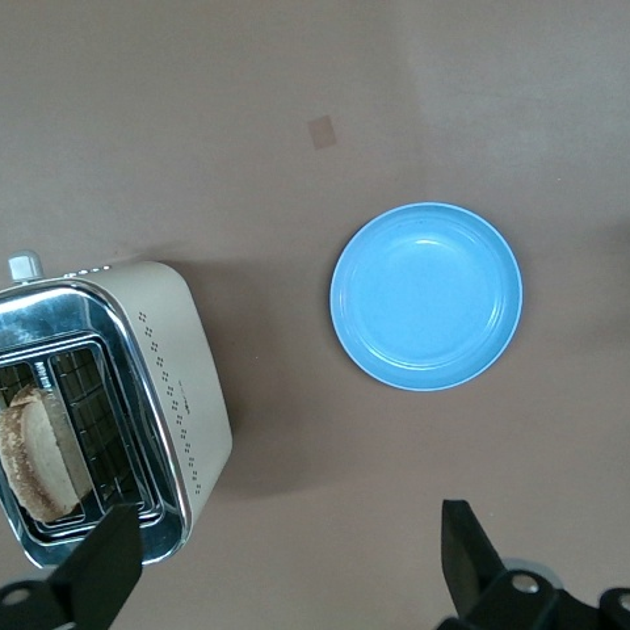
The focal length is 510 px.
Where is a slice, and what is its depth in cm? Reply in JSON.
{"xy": [43, 466], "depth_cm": 37.4}
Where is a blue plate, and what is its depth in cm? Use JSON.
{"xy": [425, 282], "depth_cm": 54.3}
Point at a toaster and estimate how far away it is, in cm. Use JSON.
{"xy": [108, 337], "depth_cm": 38.4}
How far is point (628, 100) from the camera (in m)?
0.508
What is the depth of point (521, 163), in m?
0.523
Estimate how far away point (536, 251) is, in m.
0.540
